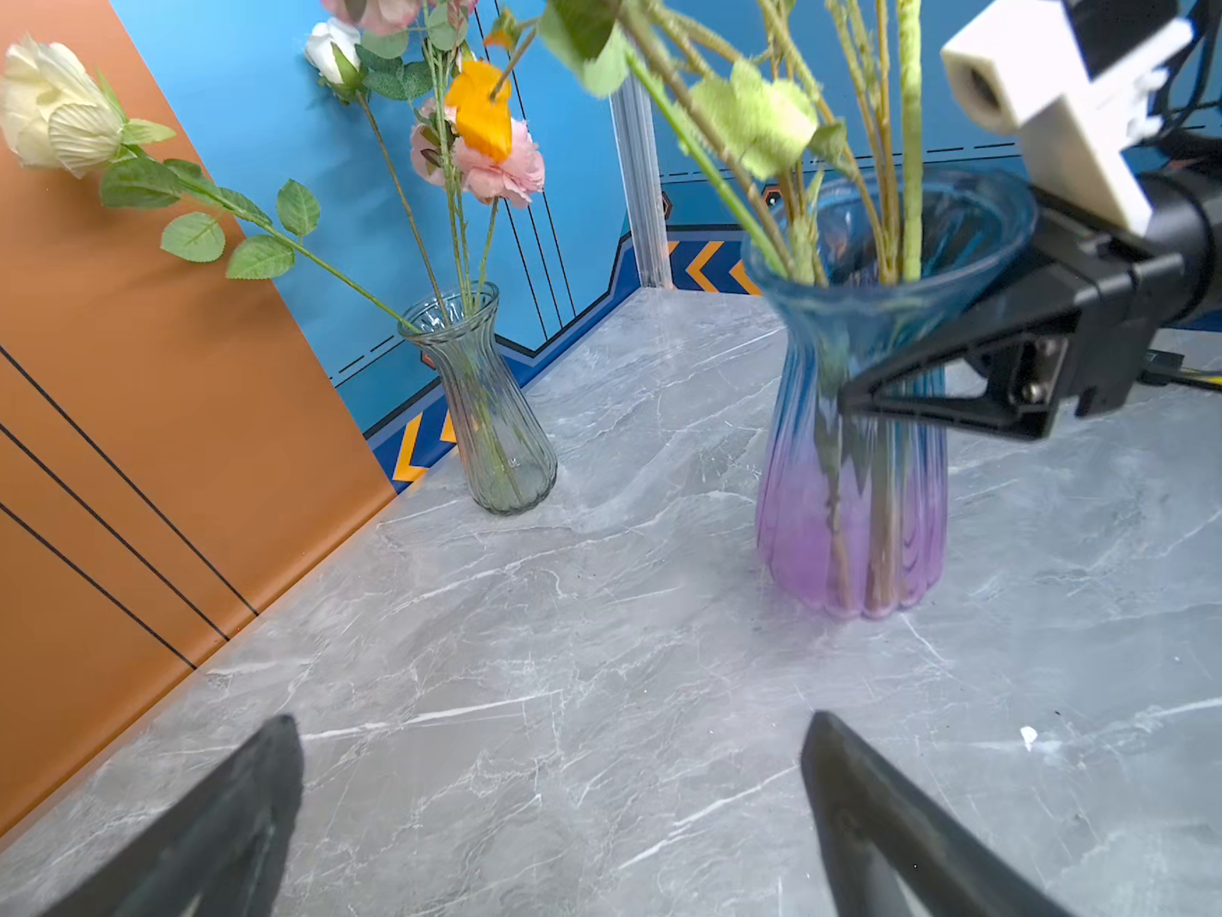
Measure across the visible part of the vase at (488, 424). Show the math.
Physical size: about 22.4 cm
Edge pixels: (444, 296), (519, 511)
Size in the image = sqrt((519 - 444)^2 + (511 - 296)^2) = 228 px
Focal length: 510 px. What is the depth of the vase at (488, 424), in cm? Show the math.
Distance from the camera = focal length * physical size / size in the image = 510 * 22.4 / 228 = 50.1 cm
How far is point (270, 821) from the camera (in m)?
0.08
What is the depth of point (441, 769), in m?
0.38
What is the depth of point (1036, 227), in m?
0.20
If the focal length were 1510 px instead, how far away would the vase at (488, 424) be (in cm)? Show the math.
Distance from the camera = focal length * physical size / size in the image = 1510 * 22.4 / 228 = 148.4 cm
